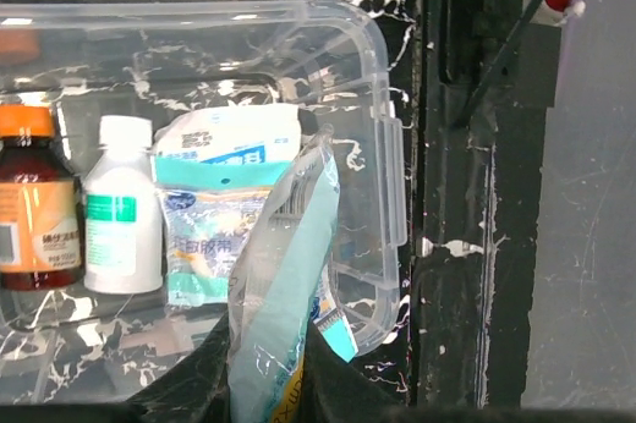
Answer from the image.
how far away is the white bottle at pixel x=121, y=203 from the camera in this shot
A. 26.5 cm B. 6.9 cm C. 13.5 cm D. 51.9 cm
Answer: A
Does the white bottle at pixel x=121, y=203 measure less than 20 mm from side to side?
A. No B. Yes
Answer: A
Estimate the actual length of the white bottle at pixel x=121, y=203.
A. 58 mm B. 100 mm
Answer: B
